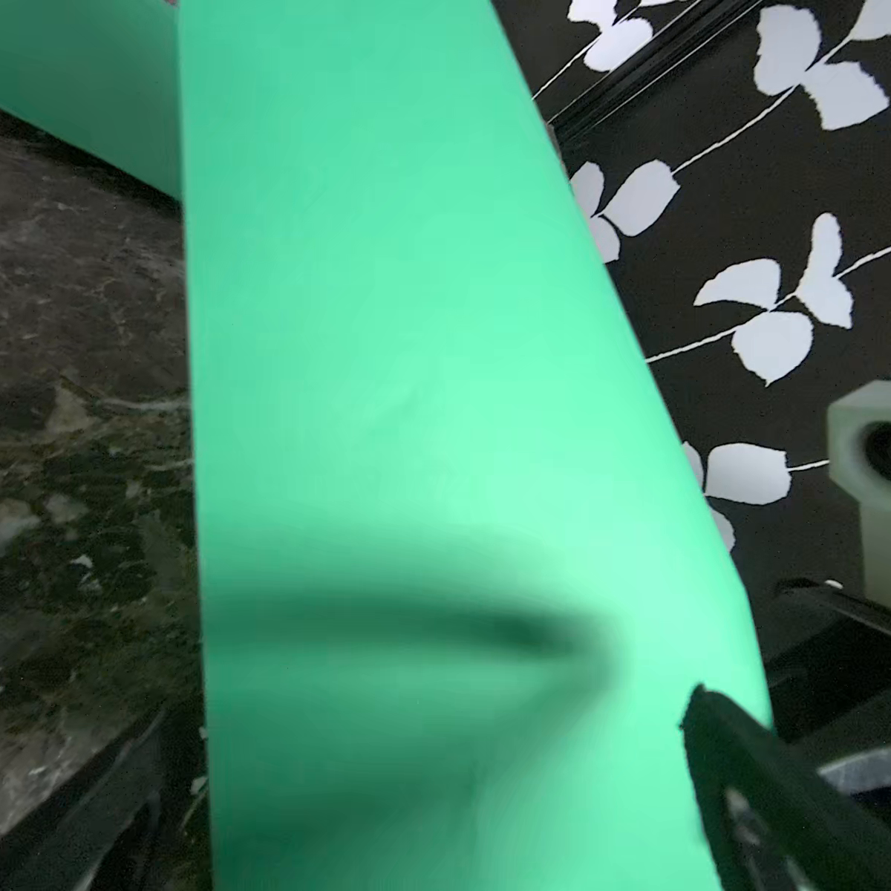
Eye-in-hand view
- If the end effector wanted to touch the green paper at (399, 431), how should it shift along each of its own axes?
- Left 0.6 cm, up 5.1 cm, forward 1.1 cm.
